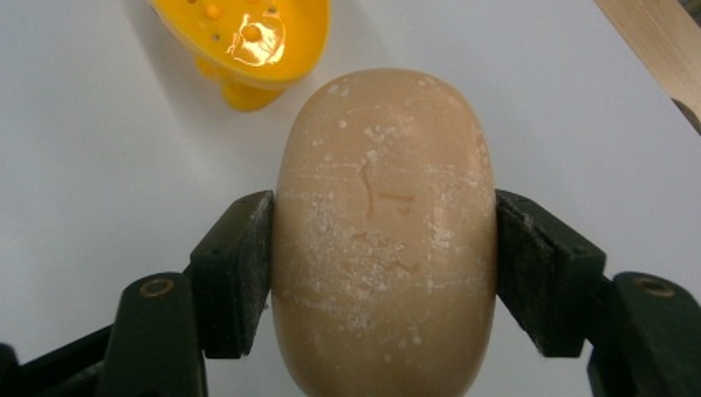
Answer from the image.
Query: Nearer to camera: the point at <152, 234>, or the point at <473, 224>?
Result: The point at <473, 224>.
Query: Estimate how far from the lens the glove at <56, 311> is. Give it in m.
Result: Can't see any glove.
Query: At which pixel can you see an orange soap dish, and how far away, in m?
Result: <250, 40>, 0.145 meters
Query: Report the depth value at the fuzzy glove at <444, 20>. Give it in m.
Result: Not in the image.
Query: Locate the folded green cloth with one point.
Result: Not in this picture.
